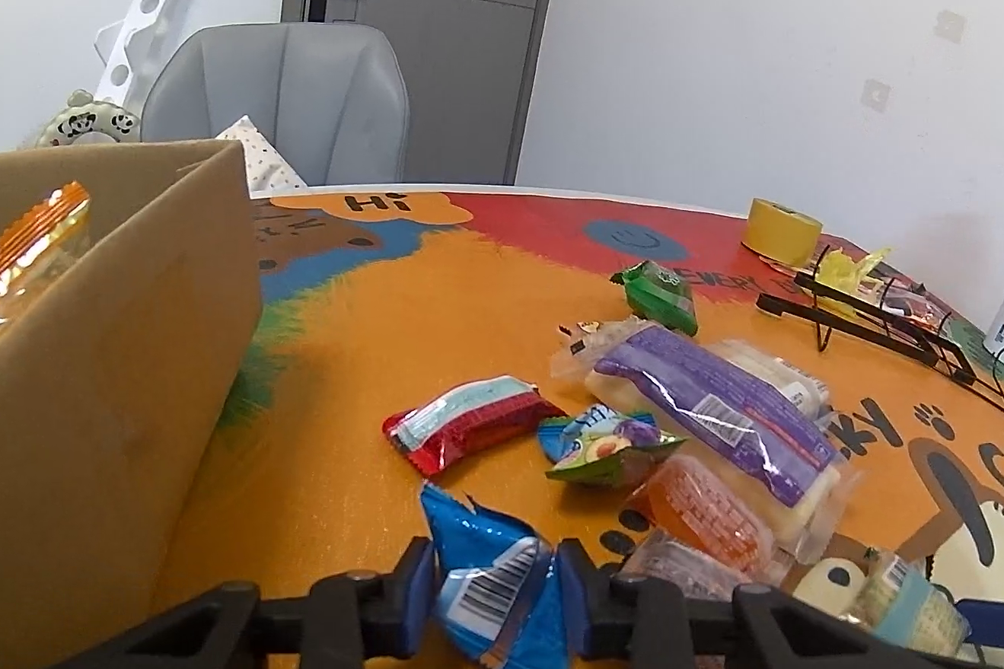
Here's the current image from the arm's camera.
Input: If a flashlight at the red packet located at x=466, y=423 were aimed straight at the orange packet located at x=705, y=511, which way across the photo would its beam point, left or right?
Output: right
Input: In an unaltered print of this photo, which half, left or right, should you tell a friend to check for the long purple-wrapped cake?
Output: right
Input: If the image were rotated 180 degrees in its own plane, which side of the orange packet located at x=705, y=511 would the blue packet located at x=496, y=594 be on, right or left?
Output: right
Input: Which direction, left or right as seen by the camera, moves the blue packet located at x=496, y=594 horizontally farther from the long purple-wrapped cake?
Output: left
